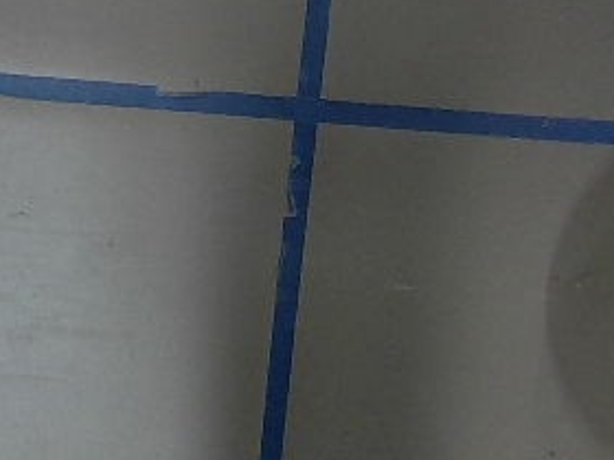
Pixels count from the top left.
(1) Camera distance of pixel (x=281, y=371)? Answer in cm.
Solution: That's 45.3 centimetres.
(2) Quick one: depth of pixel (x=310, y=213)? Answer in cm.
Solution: Around 44.2 centimetres.
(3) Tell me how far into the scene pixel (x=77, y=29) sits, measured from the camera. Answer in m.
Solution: Maybe 0.415 metres.
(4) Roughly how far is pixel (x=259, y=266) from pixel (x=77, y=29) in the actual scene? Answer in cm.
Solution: 12.7 centimetres or so.
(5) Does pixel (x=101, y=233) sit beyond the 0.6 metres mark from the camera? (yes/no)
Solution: no
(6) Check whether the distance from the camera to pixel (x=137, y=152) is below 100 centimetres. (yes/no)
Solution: yes
